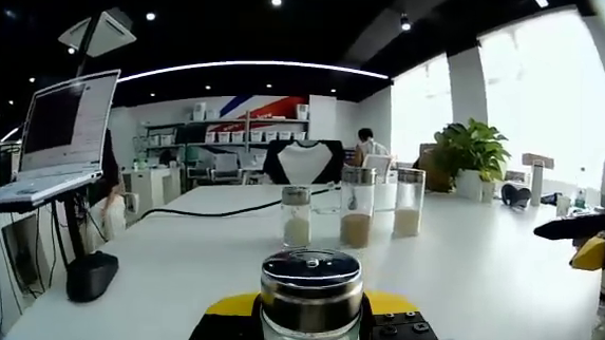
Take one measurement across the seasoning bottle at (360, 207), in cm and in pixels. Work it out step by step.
Real span ≈ 5.1 cm
Edges: (341, 206), (373, 208)
Apparent span = √((373 - 341)² + (208 - 206)²) = 32 px
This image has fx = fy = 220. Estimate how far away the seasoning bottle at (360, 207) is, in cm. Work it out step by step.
Distance = focal length · real span / apparent span = 220 · 5.1 / 32 = 35.1 cm
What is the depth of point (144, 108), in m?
4.10
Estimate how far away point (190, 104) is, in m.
4.43
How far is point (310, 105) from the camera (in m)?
4.94
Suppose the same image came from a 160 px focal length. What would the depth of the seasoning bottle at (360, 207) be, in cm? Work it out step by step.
Distance = focal length · real span / apparent span = 160 · 5.1 / 32 = 25.5 cm
